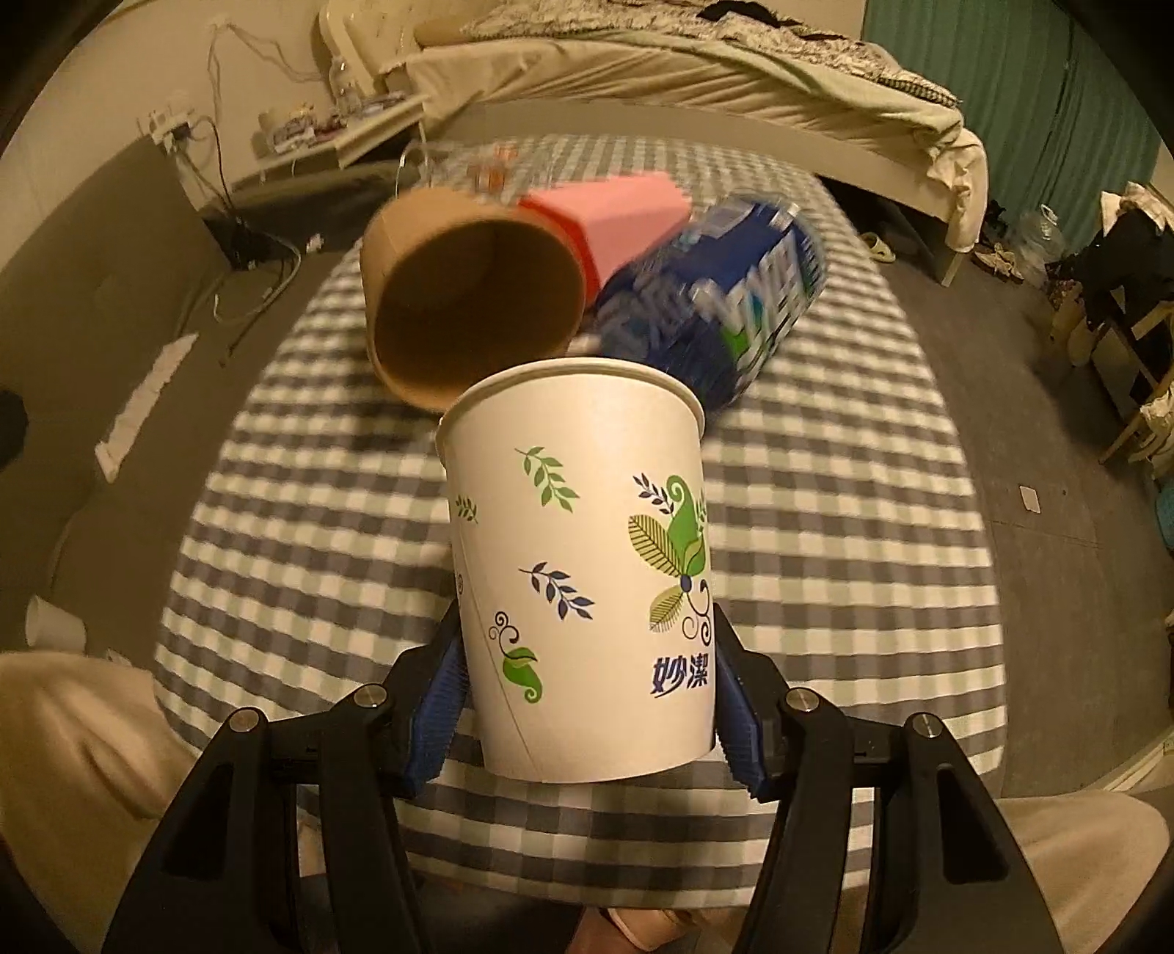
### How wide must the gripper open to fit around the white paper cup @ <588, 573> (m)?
0.05 metres

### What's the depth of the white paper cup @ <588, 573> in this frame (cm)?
8 centimetres

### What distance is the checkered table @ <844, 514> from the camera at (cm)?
16 centimetres

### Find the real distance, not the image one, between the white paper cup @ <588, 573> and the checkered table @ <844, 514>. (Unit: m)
0.13 metres

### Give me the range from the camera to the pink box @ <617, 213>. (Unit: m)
0.18 metres

